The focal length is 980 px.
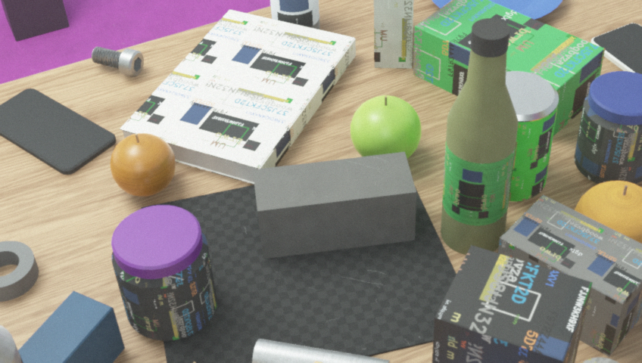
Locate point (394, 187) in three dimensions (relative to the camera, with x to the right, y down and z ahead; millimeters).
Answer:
(66, 5, 883)

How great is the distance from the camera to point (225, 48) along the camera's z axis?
1119mm

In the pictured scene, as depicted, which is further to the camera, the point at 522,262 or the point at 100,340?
the point at 100,340

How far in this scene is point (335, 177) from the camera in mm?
896

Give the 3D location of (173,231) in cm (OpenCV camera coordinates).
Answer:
(-12.2, 4.2, 80.8)

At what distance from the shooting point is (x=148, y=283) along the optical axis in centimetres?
79.1

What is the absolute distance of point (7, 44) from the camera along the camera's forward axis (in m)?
2.35

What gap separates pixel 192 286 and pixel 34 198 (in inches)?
10.49

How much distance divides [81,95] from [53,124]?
0.06 metres

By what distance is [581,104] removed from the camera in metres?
1.04

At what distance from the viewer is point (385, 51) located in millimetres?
1106

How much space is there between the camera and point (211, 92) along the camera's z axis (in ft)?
3.47

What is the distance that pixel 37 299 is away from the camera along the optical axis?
88.9 cm

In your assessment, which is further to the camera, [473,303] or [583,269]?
[583,269]

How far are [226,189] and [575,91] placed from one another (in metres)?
0.37

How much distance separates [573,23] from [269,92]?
0.39m

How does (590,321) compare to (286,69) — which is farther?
(286,69)
